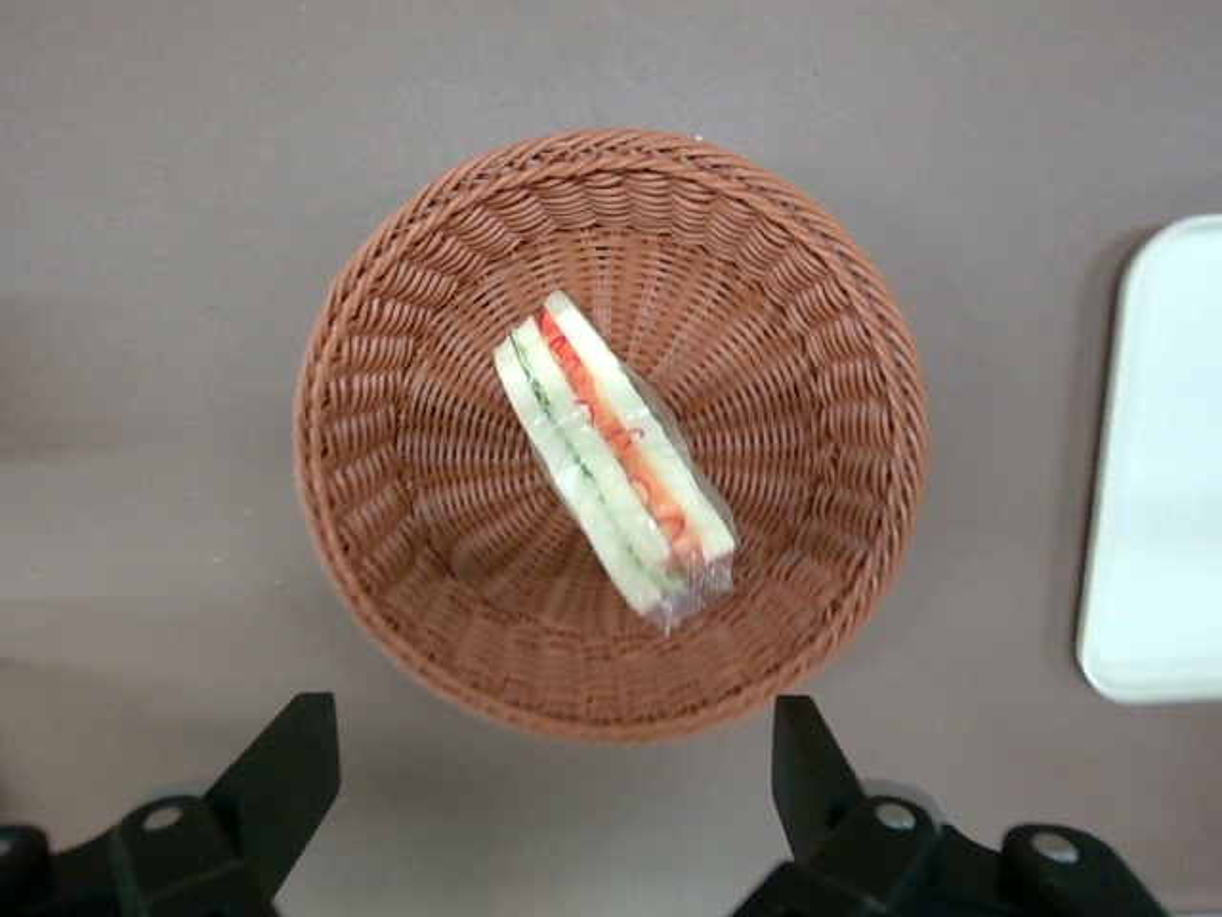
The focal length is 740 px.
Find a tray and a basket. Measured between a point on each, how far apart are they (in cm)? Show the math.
Tray: at (1156, 478), depth ≈ 40.1 cm
Basket: at (401, 497), depth ≈ 38.9 cm
Difference across the image ≈ 40.8 cm
Depth difference = 40.1 - 38.9 = 1.2 cm
Distance = √(difference across the image² + depth difference²) = √(40.8² + 1.2²) = 40.8 cm
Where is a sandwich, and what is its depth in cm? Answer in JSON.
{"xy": [611, 478], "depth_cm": 29.2}
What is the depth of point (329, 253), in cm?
37.1
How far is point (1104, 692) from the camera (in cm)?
42.7
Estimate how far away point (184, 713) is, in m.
0.439
